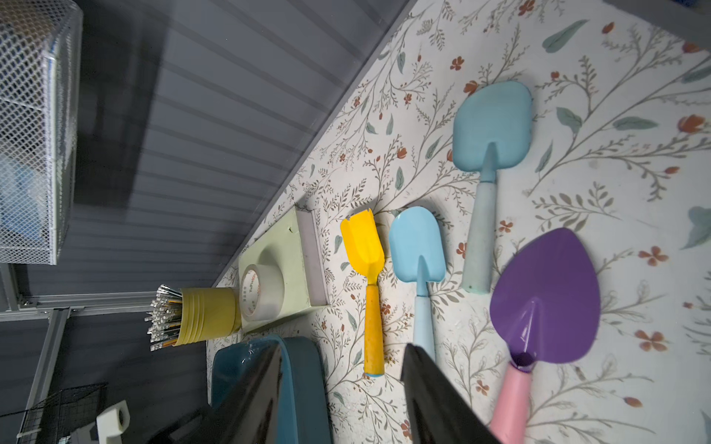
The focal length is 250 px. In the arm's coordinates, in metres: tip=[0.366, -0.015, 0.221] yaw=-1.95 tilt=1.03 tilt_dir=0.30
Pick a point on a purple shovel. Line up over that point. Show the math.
Purple shovel: pixel (546, 292)
Spot straight below the gripper: (346, 359)
Offset right in the picture ≈ 0.037 m
Offset up in the picture ≈ 0.024 m
Picture right, in the arm's axes = (cos(yaw), sin(yaw)) = (cos(-1.95), sin(-1.95)) = (-0.370, -0.929)
Picture up, in the arm's axes = (-sin(yaw), cos(yaw)) = (0.929, -0.370)
Move = offset right * picture right + offset up * picture up = 0.037 * (-0.370, -0.929) + 0.024 * (0.929, -0.370) = (0.009, -0.043) m
New position = tip + move = (0.366, -0.015) + (0.009, -0.043) = (0.375, -0.058) m
Length of the move = sqrt(0.009^2 + (-0.043)^2) = 0.044 m
Lined up before the move (within 0.02 m)? 0.044 >= 0.02, so no
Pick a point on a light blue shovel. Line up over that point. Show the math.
Light blue shovel: pixel (416, 238)
Spot straight below the gripper: (346, 359)
Offset right in the picture ≈ -0.084 m (measured in the arm's xy plane; from this camera angle, the point appears right of the landing spot)
Offset up in the picture ≈ 0.083 m
Picture right, in the arm's axes = (cos(yaw), sin(yaw)) = (cos(-1.95), sin(-1.95)) = (-0.370, -0.929)
Picture up, in the arm's axes = (-sin(yaw), cos(yaw)) = (0.929, -0.370)
Move = offset right * picture right + offset up * picture up = -0.084 * (-0.370, -0.929) + 0.083 * (0.929, -0.370) = (0.108, 0.047) m
New position = tip + move = (0.366, -0.015) + (0.108, 0.047) = (0.474, 0.032) m
Length of the move = sqrt(0.108^2 + 0.047^2) = 0.118 m
Lined up before the move (within 0.02 m)? 0.118 >= 0.02, so no
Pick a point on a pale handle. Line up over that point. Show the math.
Pale handle: pixel (480, 241)
Spot straight below the gripper: (346, 359)
Offset right in the picture ≈ -0.009 m (measured in the arm's xy plane; from this camera angle, the point appears right of the landing spot)
Offset up in the picture ≈ 0.069 m
Picture right, in the arm's axes = (cos(yaw), sin(yaw)) = (cos(-1.95), sin(-1.95)) = (-0.370, -0.929)
Picture up, in the arm's axes = (-sin(yaw), cos(yaw)) = (0.929, -0.370)
Move = offset right * picture right + offset up * picture up = -0.009 * (-0.370, -0.929) + 0.069 * (0.929, -0.370) = (0.067, -0.017) m
New position = tip + move = (0.366, -0.015) + (0.067, -0.017) = (0.433, -0.032) m
Length of the move = sqrt(0.067^2 + (-0.017)^2) = 0.069 m
Lined up before the move (within 0.02 m)? 0.069 >= 0.02, so no
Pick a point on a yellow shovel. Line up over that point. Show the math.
Yellow shovel: pixel (361, 241)
Spot straight below the gripper: (346, 359)
Offset right in the picture ≈ -0.175 m (measured in the arm's xy plane; from this camera angle, the point appears right of the landing spot)
Offset up in the picture ≈ 0.091 m
Picture right, in the arm's axes = (cos(yaw), sin(yaw)) = (cos(-1.95), sin(-1.95)) = (-0.370, -0.929)
Picture up, in the arm's axes = (-sin(yaw), cos(yaw)) = (0.929, -0.370)
Move = offset right * picture right + offset up * picture up = -0.175 * (-0.370, -0.929) + 0.091 * (0.929, -0.370) = (0.149, 0.129) m
New position = tip + move = (0.366, -0.015) + (0.149, 0.129) = (0.515, 0.114) m
Length of the move = sqrt(0.149^2 + 0.129^2) = 0.197 m
Lined up before the move (within 0.02 m)? 0.197 >= 0.02, so no
